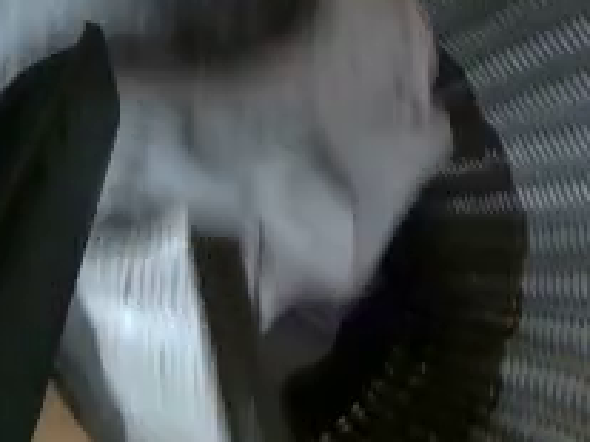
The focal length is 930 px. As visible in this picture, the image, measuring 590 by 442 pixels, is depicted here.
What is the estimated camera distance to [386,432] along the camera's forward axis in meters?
0.730

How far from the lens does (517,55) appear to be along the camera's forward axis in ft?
1.947

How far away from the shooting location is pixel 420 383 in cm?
72.5

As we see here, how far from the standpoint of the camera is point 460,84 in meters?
0.661

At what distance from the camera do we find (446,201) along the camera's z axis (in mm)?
698

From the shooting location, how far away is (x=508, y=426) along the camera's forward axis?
660 mm

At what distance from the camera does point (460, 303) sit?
0.709m
